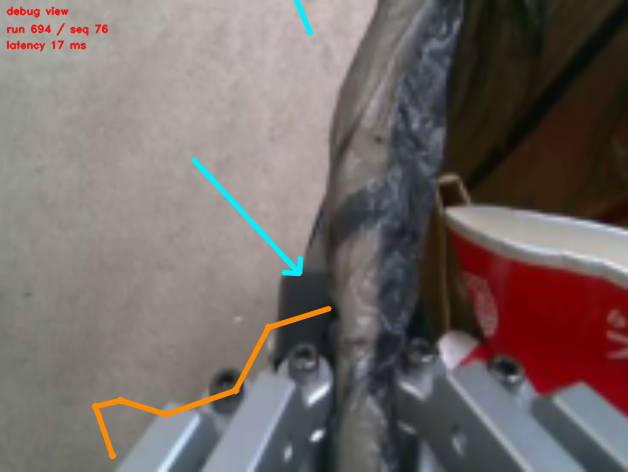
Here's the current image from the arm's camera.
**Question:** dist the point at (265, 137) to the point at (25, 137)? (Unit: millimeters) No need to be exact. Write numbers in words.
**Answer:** Two hundred eighty-four millimetres.

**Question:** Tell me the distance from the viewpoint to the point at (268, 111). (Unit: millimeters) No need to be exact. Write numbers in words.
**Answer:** Five hundred twenty-two millimetres.

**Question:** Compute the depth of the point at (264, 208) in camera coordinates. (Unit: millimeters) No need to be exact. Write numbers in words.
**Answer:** Four hundred eighty millimetres.

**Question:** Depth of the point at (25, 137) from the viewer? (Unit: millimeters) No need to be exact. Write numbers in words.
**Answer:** Four hundred fifty-four millimetres.

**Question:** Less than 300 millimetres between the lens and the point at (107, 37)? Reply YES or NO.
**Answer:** NO.

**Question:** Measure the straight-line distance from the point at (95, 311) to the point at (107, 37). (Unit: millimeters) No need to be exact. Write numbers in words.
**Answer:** Two hundred eighty-two millimetres.

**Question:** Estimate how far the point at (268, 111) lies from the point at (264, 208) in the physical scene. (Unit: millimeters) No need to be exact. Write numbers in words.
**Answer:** One hundred seven millimetres.

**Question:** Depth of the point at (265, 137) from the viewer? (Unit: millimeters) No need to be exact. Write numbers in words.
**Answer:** Five hundred ten millimetres.

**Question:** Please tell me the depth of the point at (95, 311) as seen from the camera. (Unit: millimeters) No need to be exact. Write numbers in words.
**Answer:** Four hundred seven millimetres.

